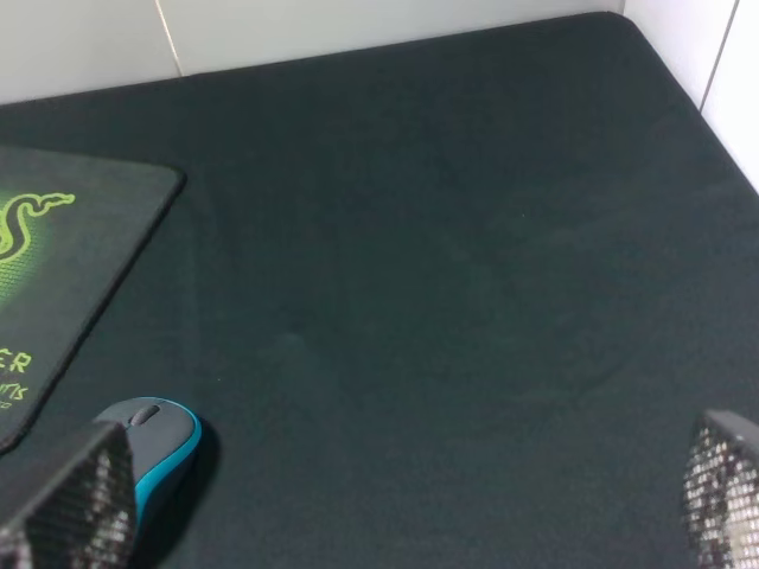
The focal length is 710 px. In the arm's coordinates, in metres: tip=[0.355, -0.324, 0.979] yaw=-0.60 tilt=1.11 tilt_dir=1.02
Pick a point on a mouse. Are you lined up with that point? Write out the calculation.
Mouse: at (164, 432)
Going straight down, the gripper lands: below the picture
Gap right in the picture ≈ -0.139 m
Gap up in the picture ≈ 0.138 m
Picture right, in the arm's axes = (cos(yaw), sin(yaw)) = (cos(-0.60), sin(-0.60)) = (0.825, -0.565)
Picture up, in the arm's axes = (-sin(yaw), cos(yaw)) = (0.565, 0.825)
Move = gap right × picture right + gap up × picture up = -0.139 × (0.825, -0.565) + 0.138 × (0.565, 0.825) = (-0.037, 0.192) m
Goal = tip + move = (0.355, -0.324) + (-0.037, 0.192) = (0.318, -0.132) m
Length of the move = √((-0.037)² + 0.192²) = 0.196 m
Lined up (within 0.02 m)? 0.196 ≥ 0.02, so no
